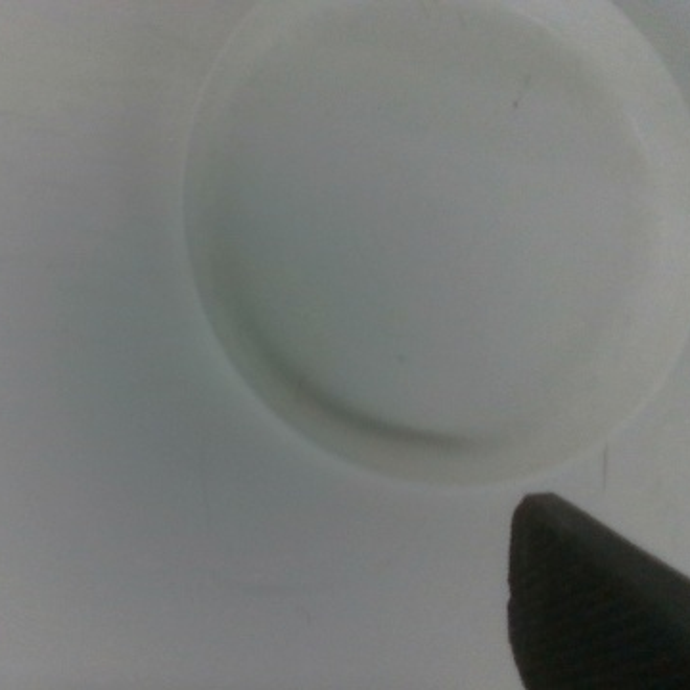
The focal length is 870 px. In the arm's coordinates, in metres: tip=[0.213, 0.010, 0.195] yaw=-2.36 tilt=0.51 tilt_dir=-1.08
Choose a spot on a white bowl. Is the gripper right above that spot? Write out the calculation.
White bowl: pixel (449, 230)
Spot straight below the gripper: (165, 489)
Error right in the picture ≈ 0.102 m
Error up in the picture ≈ 0.085 m
Picture right, in the arm's axes = (cos(yaw), sin(yaw)) = (cos(-2.36), sin(-2.36)) = (-0.710, -0.704)
Picture up, in the arm's axes = (-sin(yaw), cos(yaw)) = (0.704, -0.710)
Move = error right × picture right + error up × picture up = 0.102 × (-0.710, -0.704) + 0.085 × (0.704, -0.710) = (-0.013, -0.132) m
New position = tip + move = (0.213, 0.010) + (-0.013, -0.132) = (0.200, -0.122) m
Length of the move = √((-0.013)² + (-0.132)²) = 0.133 m
Lined up (within 0.02 m)? 0.133 ≥ 0.02, so no
